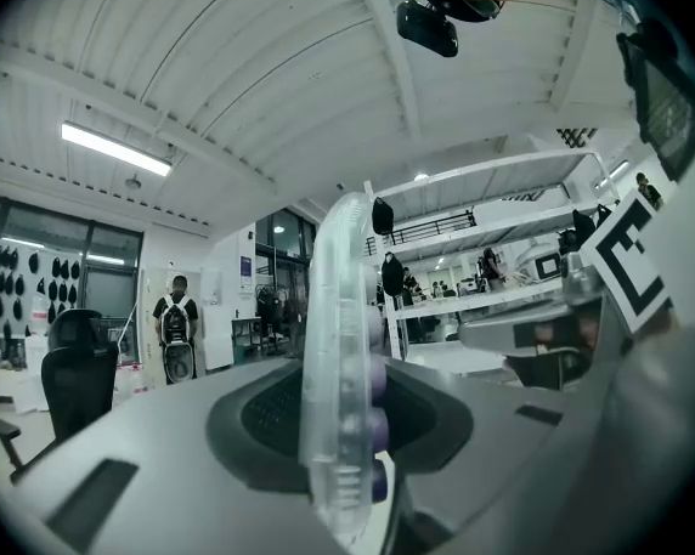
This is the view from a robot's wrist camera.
The surface at x=327, y=117 vs the surface at x=207, y=213: is the first one farther from the camera?
Answer:
Nope.
The surface at x=232, y=351 vs the surface at x=267, y=171: is the first one farther from the camera?
Answer:
Yep.
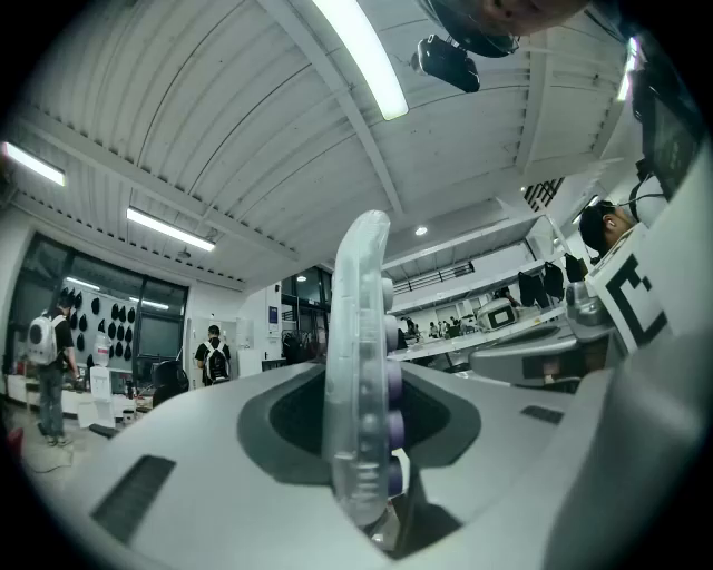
The surface at x=315, y=168 vs the surface at x=234, y=344: is the first one farther from the camera?
Answer:
Nope.
The surface at x=334, y=151 vs the surface at x=263, y=337: is the first one farther from the camera?
Answer:
Nope.
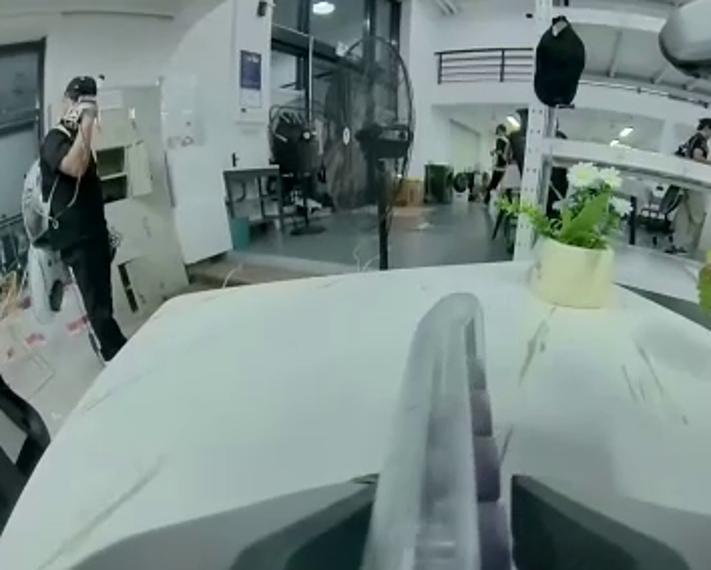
The surface at x=497, y=95 vs the surface at x=388, y=404: is the first one farther from the camera?
Answer:
Yep.
The surface at x=300, y=187 vs the surface at x=374, y=384: is the first one farther from the camera?
Answer:
Yep.
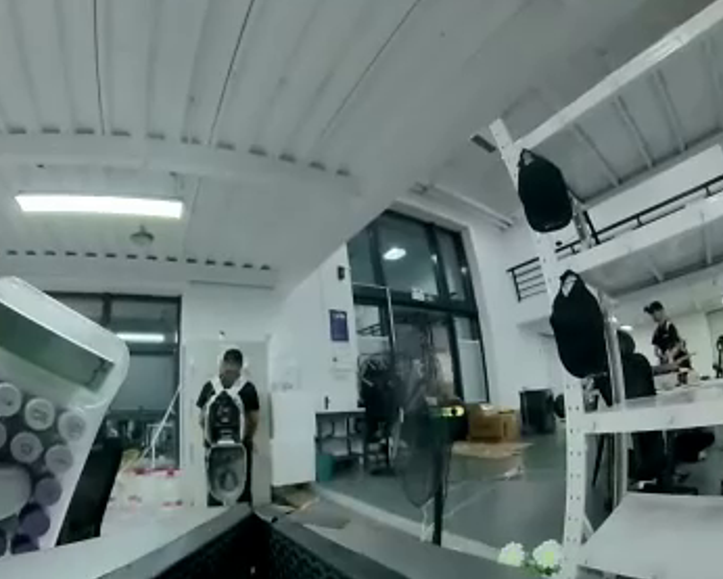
The surface at x=387, y=170 vs the calculator at x=13, y=408: is the first one farther from the camera?
Answer:
Yep.
The surface at x=86, y=511 vs the surface at x=494, y=364: is the first one farther from the camera?
Answer:
Nope.
